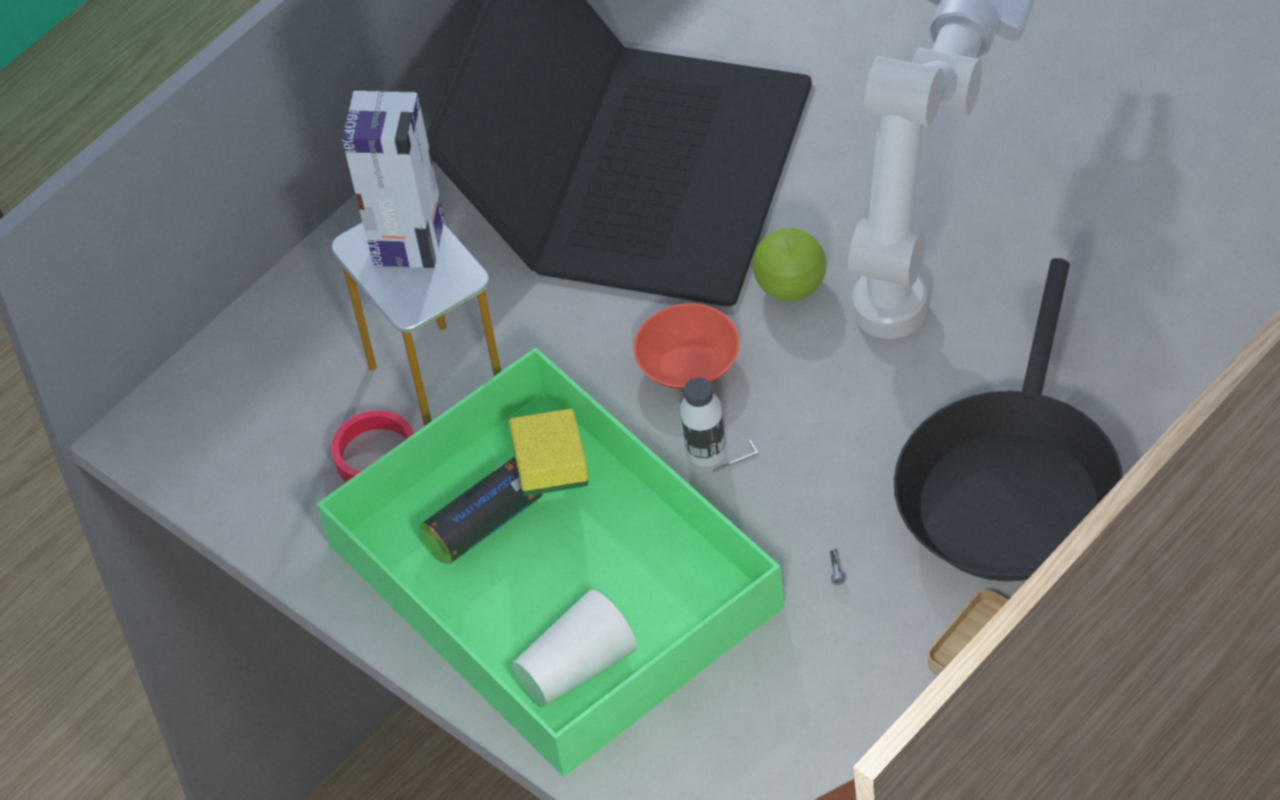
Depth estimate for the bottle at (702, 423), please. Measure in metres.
Around 3.67 m.
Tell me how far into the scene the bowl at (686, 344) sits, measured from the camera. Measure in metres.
Around 3.83 m.
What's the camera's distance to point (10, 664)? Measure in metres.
Around 4.82 m.
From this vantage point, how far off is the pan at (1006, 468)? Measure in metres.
Around 3.69 m.
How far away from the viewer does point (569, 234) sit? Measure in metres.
Around 3.93 m.
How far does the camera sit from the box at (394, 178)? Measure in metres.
Around 3.55 m.
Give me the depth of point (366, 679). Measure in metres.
Around 4.61 m.
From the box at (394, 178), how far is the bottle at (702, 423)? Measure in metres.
Around 0.42 m.
